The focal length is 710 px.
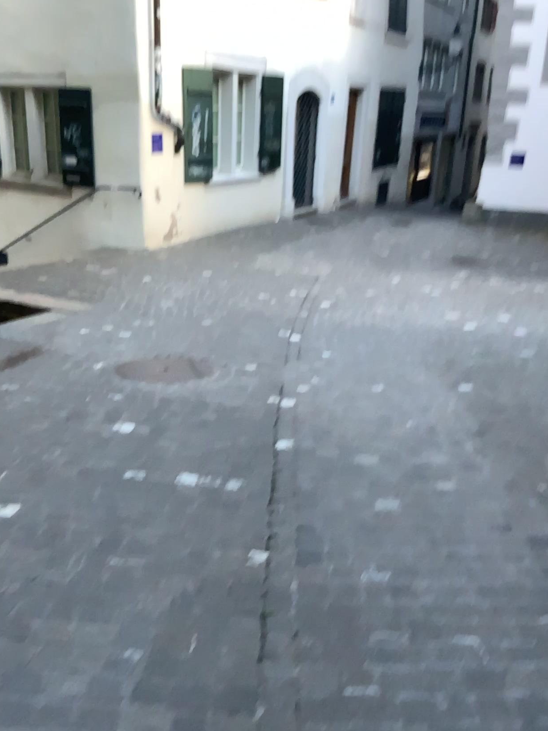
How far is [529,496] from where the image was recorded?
3.09m

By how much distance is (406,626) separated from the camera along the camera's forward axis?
2151mm

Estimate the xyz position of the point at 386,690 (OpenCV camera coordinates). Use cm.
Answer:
(29, 84, 188)

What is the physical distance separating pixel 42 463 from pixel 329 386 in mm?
2114

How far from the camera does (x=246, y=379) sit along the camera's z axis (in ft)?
15.9

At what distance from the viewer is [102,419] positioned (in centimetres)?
387

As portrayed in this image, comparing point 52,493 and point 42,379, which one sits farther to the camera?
point 42,379

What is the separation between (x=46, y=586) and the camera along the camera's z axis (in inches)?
88.5

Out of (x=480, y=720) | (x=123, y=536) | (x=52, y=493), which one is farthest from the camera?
(x=52, y=493)

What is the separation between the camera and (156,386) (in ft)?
14.8

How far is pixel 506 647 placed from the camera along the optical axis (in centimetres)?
207

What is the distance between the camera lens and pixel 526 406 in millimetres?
4357

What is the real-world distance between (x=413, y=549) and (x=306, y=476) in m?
0.79

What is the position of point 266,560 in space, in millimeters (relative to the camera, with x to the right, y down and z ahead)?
(-27, 682, 2526)

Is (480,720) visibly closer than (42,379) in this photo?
Yes

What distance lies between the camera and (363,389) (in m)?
4.71

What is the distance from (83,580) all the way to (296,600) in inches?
27.1

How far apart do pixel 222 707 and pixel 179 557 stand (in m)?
0.78

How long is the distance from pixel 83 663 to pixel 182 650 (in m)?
0.27

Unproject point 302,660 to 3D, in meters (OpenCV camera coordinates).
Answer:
(0.08, 0.81, 1.99)

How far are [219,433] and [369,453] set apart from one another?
807 millimetres

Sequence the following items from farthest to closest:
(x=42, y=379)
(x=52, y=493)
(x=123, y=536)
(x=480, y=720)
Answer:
(x=42, y=379) → (x=52, y=493) → (x=123, y=536) → (x=480, y=720)
